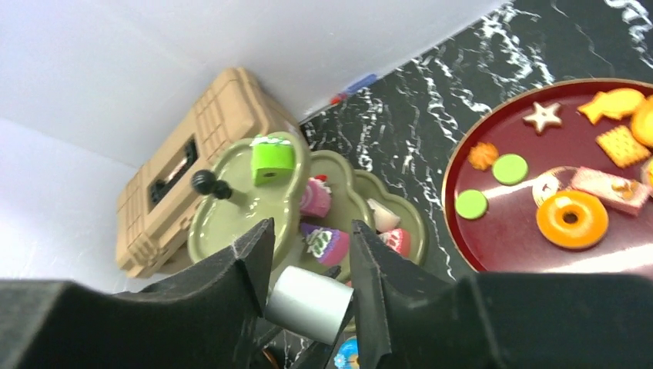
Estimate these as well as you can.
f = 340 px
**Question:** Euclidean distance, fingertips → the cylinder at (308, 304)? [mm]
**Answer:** ~42 mm

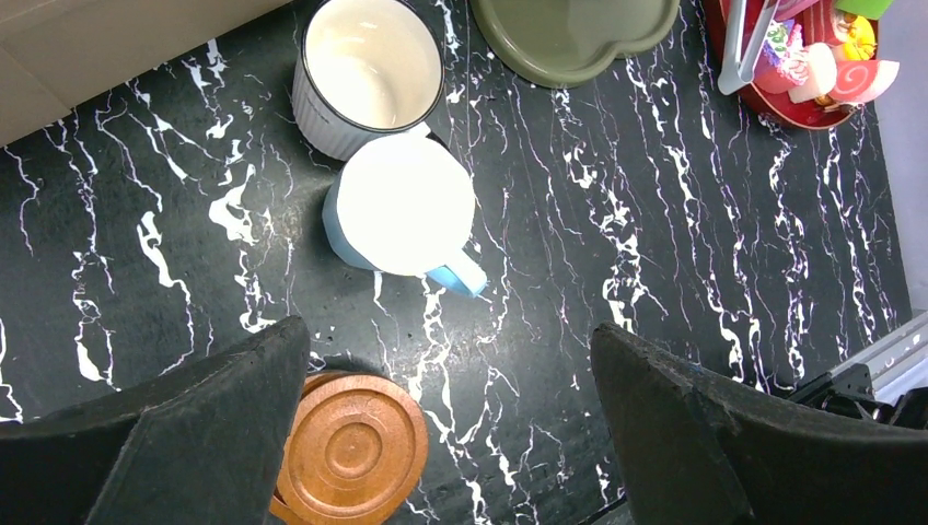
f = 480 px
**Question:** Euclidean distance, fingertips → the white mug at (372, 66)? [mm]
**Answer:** ~212 mm

